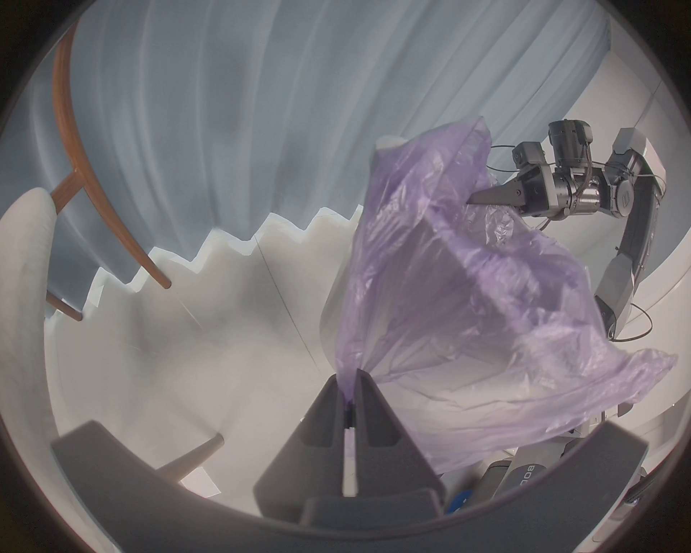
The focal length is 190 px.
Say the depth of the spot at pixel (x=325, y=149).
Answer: Around 0.40 m
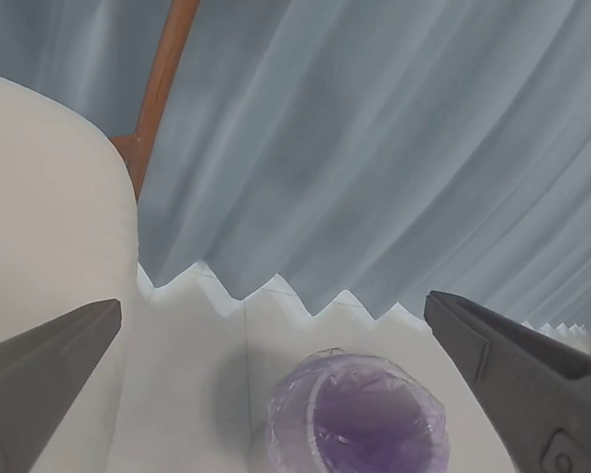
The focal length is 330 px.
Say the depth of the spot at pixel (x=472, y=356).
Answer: Around 0.08 m
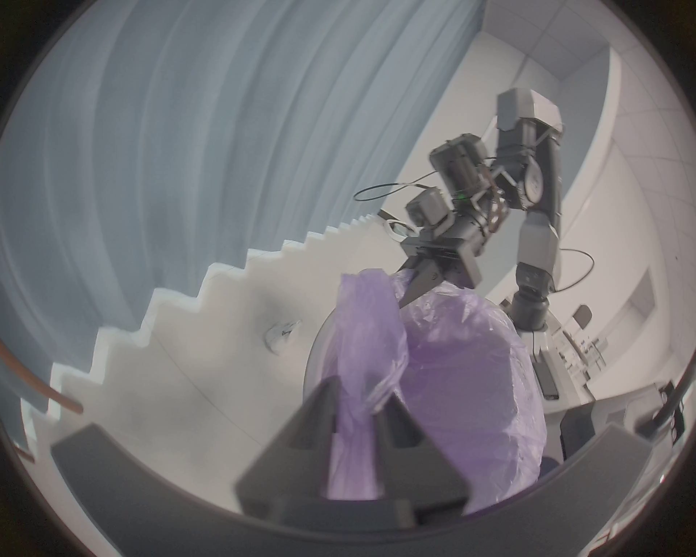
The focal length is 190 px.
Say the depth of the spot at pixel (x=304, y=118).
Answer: Around 0.48 m
